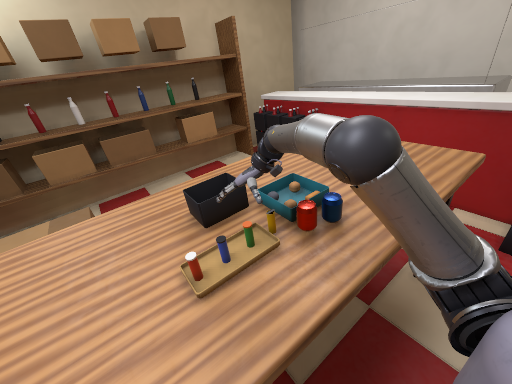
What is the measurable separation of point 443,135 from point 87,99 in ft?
12.028

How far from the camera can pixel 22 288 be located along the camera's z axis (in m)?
0.678

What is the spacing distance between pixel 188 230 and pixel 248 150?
10.204ft

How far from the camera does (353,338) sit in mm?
1209

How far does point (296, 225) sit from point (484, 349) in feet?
1.736

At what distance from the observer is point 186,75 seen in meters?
3.204

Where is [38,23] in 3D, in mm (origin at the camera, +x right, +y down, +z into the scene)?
(-1940, -1503, 2014)

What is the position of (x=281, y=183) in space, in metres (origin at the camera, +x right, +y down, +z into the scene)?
(0.109, -0.036, 0.969)

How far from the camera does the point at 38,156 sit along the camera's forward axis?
229.0 cm

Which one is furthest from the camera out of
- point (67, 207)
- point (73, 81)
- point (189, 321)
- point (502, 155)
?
point (67, 207)

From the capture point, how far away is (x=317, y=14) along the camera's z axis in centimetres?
372.8

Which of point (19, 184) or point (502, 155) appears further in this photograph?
point (19, 184)

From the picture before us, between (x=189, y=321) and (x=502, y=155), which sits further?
(x=502, y=155)

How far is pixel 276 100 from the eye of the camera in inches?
128.74

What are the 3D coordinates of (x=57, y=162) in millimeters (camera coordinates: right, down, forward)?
(-2105, -313, 2394)

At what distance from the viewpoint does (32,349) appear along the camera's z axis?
511mm

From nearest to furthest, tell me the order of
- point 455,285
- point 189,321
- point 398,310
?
1. point 455,285
2. point 189,321
3. point 398,310

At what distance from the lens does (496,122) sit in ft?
5.256

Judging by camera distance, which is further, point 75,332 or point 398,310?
point 398,310

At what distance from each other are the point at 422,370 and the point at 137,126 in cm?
354.6

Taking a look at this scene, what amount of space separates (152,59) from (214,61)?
34.94 inches

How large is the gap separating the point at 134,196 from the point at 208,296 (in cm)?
288.7

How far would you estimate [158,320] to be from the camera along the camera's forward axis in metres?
0.533
